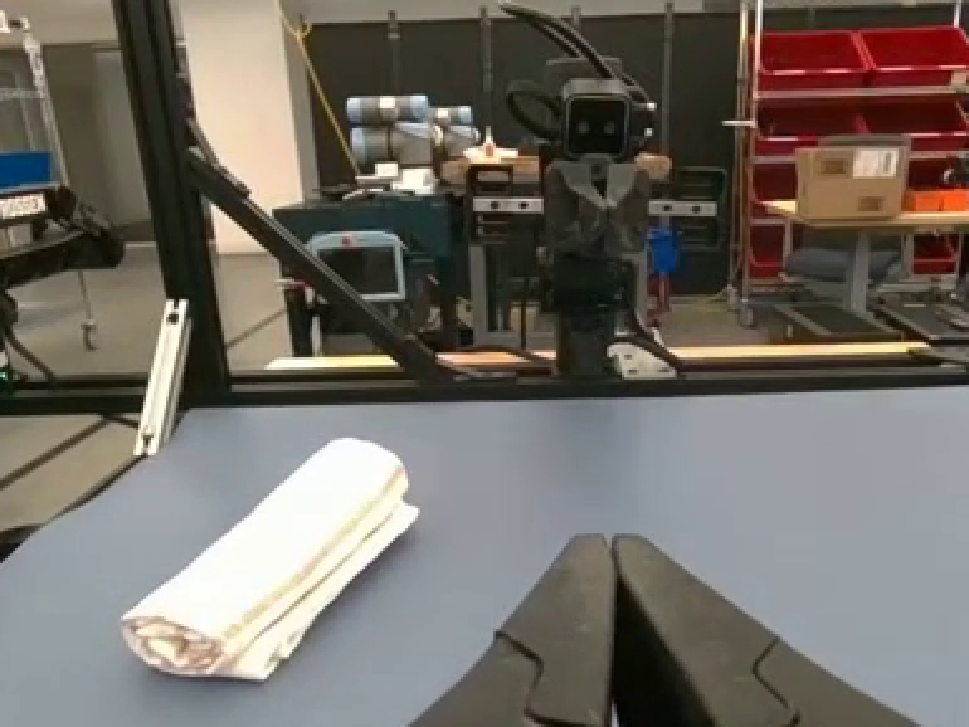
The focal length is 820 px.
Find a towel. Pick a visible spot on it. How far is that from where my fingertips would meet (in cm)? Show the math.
Where the fingertips would meet: pixel (616, 565), depth: about 10.9 cm
Towel: pixel (217, 625), depth: about 38.2 cm
Ahead = object depth - fingertip depth = 38.2 - 10.9 = 27.3 cm
Right of the fingertips: about -16.1 cm
Down from the fingertips: about 7.5 cm
Distance = sqrt(ahead^2 + right^2 + down^2) = sqrt(27.3^2 + (-16.1)^2 + 7.5^2) = 32.6 cm
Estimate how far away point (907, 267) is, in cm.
328.2
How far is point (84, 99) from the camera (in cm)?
378.3
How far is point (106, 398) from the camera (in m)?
0.76
